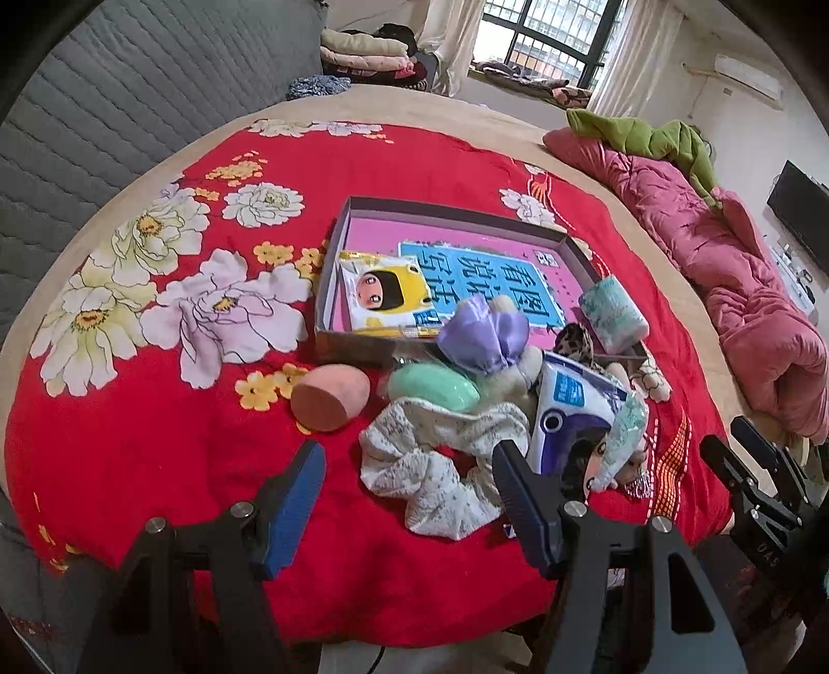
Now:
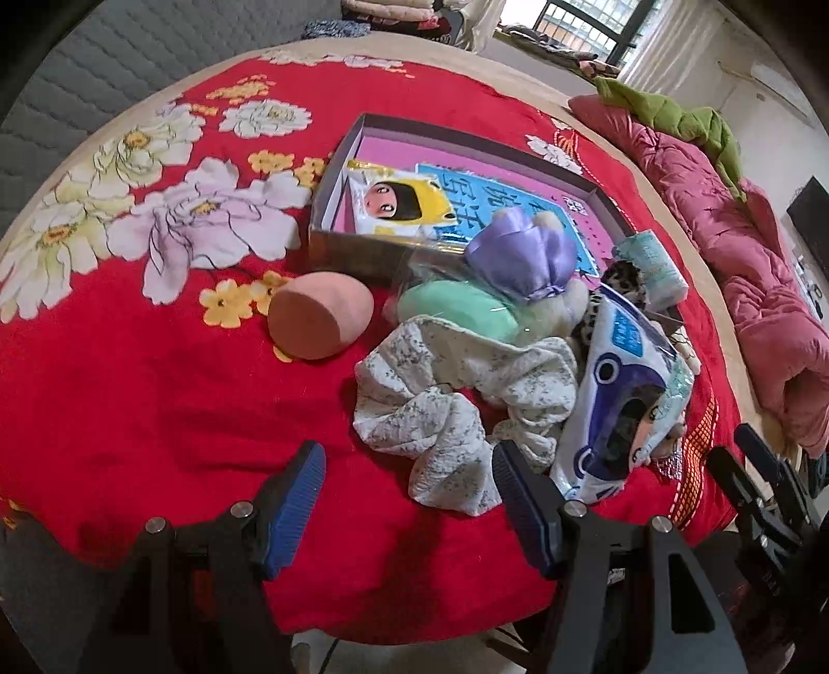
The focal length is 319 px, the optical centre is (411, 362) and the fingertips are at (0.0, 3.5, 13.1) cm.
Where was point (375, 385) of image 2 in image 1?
[374, 449]
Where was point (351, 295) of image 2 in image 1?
[352, 383]
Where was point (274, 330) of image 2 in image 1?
[296, 412]
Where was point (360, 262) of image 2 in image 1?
[356, 352]
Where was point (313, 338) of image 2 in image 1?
[327, 417]
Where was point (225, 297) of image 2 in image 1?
[255, 386]
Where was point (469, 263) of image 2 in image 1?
[440, 349]
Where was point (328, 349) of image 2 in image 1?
[338, 423]
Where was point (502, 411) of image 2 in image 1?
[473, 460]
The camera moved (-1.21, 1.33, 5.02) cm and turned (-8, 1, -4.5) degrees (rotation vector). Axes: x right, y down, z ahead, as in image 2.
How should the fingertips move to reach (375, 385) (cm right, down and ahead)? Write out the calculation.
In image 1: (374, 449)
Lens distortion: too large to triangulate
Depth ≈ 12.8 cm
Right of the camera = (x - centre x) × depth / focal length = (375 - 411) × 12.8 / 319 = -1.4 cm
Down from the camera = (y - centre y) × depth / focal length = (385 - 362) × 12.8 / 319 = 0.9 cm
Offset = (right, down, depth) - fingertips = (-1.4, 0.9, 12.8) - (0.0, 3.5, 13.1) = (-1.4, -2.6, -0.3) cm
Between the fingers? no
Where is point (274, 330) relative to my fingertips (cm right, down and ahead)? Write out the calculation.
In image 1: (296, 412)
Lens distortion: too large to triangulate
Depth ≈ 13.8 cm
Right of the camera ≈ -6.4 cm
Down from the camera ≈ -1.5 cm
Offset = (right, down, depth) - fingertips = (-6.4, -1.5, 13.8) - (0.0, 3.5, 13.1) = (-6.4, -5.0, 0.7) cm
Between the fingers? no
